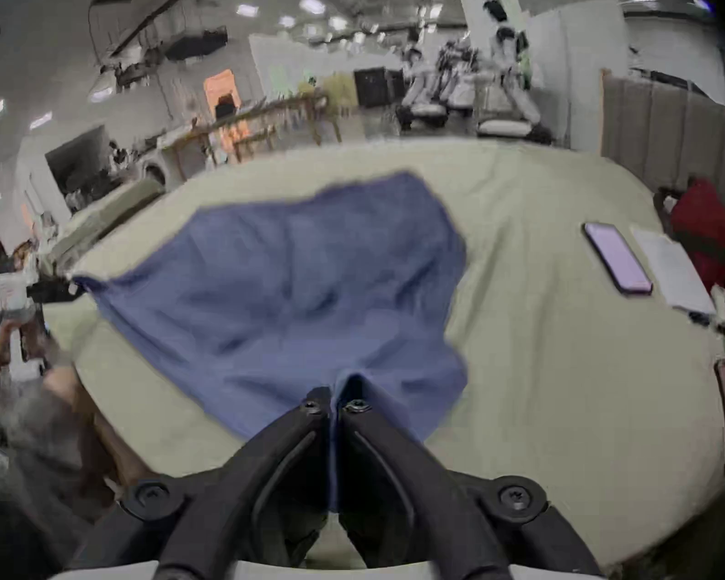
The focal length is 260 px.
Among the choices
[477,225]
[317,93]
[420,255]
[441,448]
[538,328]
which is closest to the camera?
[441,448]

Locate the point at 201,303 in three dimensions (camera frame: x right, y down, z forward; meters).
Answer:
(-0.222, 0.021, 0.313)

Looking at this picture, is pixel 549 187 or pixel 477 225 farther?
pixel 549 187

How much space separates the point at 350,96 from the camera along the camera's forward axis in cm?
644.8

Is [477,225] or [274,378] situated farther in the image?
[477,225]

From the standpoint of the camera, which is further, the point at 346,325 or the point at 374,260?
the point at 374,260

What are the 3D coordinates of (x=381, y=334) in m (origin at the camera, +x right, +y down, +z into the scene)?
(0.018, 0.042, 0.244)

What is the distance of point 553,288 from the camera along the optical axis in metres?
0.259

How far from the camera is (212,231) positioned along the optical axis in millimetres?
476

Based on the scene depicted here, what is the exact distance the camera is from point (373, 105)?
21.763ft

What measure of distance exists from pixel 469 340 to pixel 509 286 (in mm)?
96

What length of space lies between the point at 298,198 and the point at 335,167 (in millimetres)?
235

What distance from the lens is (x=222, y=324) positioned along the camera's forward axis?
27.9cm

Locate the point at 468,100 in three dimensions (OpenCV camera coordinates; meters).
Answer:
(1.968, -3.287, 3.544)

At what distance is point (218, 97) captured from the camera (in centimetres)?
530.0

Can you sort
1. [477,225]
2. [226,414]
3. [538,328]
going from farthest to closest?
[477,225], [538,328], [226,414]

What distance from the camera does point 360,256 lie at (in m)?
0.331

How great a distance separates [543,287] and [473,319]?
0.359 ft

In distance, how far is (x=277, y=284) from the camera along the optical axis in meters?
0.320

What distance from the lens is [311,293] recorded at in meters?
0.298

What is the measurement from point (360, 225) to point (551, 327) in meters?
0.290

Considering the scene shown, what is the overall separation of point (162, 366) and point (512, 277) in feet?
1.411

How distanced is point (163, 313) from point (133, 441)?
193 millimetres
